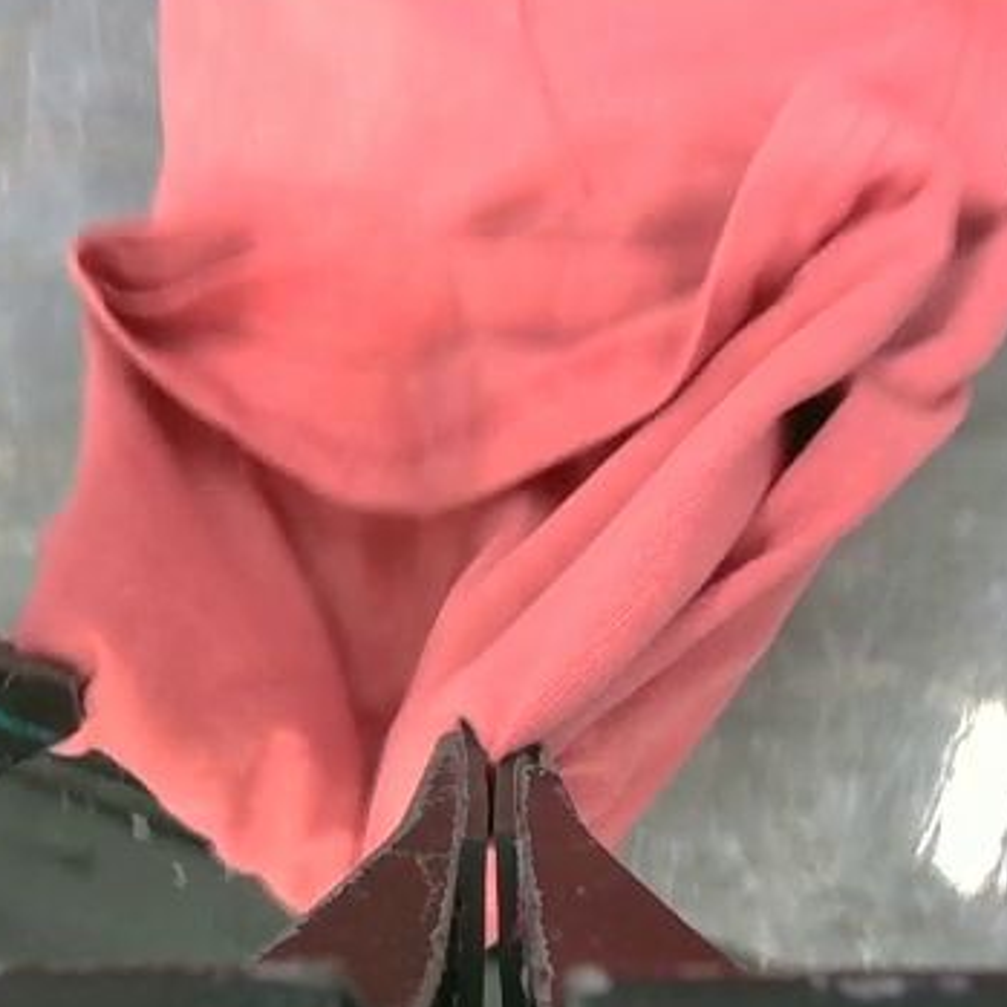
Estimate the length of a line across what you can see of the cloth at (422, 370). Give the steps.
Actual span ≈ 20.1 cm
Edge pixels: (84, 321), (932, 444)
Span in pixels = √((932 - 84)² + (444 - 321)²) = 857 px
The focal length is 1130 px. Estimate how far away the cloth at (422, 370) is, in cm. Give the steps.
Distance from the camera = focal length · actual span / span in pixels = 1130 · 20.1 / 857 = 26.5 cm
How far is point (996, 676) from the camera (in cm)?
25.6
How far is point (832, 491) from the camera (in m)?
0.239
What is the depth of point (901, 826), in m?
0.260
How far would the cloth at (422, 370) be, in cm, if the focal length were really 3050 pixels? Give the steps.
Distance from the camera = focal length · actual span / span in pixels = 3050 · 20.1 / 857 = 71.5 cm
